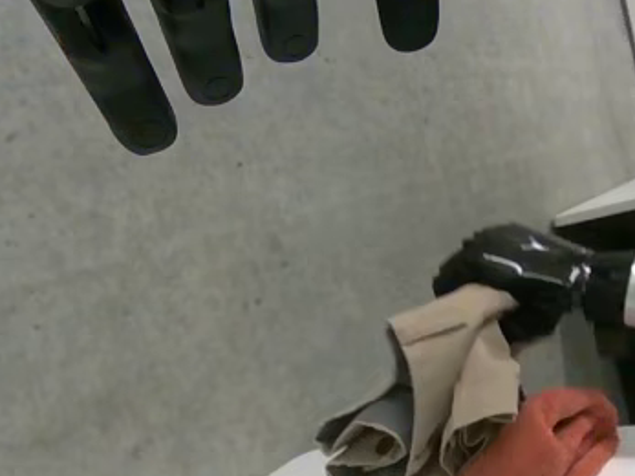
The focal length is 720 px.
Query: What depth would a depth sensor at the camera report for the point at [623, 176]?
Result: 2.206m
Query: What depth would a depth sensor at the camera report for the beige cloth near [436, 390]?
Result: 0.538m
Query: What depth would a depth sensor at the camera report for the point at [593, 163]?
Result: 2.018m
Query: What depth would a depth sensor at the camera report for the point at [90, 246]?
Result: 0.796m
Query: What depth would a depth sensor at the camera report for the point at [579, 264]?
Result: 0.572m
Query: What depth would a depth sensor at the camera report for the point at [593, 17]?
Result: 2.237m
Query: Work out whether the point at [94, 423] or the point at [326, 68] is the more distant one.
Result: the point at [326, 68]
